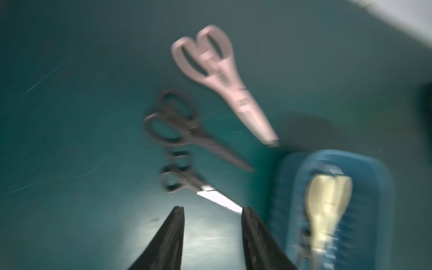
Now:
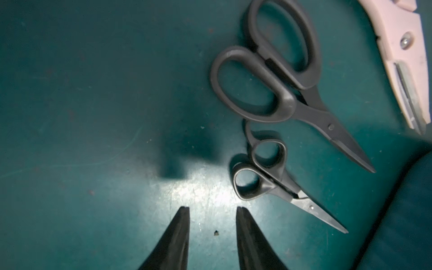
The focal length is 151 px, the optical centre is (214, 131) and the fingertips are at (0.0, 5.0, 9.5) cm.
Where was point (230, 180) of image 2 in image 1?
[159, 182]
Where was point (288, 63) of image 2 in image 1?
[184, 117]
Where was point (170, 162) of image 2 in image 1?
[125, 175]
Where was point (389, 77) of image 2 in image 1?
[239, 119]
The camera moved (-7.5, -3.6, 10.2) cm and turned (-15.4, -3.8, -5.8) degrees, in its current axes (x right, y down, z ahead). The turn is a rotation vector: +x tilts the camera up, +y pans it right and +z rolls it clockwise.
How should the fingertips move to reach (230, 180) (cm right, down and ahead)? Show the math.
Match in image 1: (159, 182)
Lens distortion: small
Without the rotation = (159, 182) rotated by (15.4, 3.8, 5.8) degrees = (170, 134)
Disparity in x = 170 - 230 = -60 px
Pixels from centre = 170 - 214 = -44 px
Depth = (focal length · move right - pixels from centre · move ahead) / disparity = (151 · (-7.5) - (-44) · 10.2) / (-60) = (-1132.5 - (-448.8)) / (-60) = -683.7 / (-60) = 11.4 cm
Right of the camera ≈ 1.2 cm
Down from the camera ≈ 3.4 cm
From the fingertips = (right, down, depth) - fingertips = (1.2, 3.4, 11.4) - (0.0, 5.0, 9.5) = (1.2, -1.6, 1.9) cm
If I closed now, would that point be between the fingertips? no
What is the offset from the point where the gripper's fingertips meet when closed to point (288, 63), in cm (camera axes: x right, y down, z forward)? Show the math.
Match in image 1: (184, 117)
Lens distortion: small
Without the rotation = (184, 117) rotated by (15.4, 3.8, 5.8) degrees = (196, 72)
Disparity in x = 196 - 288 = -92 px
Pixels from centre = 196 - 214 = -18 px
Depth = (focal length · move right - pixels from centre · move ahead) / disparity = (151 · (-7.5) - (-18) · 10.2) / (-92) = (-1132.5 - (-183.6)) / (-92) = -948.9 / (-92) = 10.3 cm
Right of the camera ≈ 5.1 cm
Down from the camera ≈ -4.4 cm
From the fingertips = (right, down, depth) - fingertips = (5.1, -4.4, 10.3) - (0.0, 5.0, 9.5) = (5.1, -9.4, 0.8) cm
If I closed now, would that point be between the fingertips? no
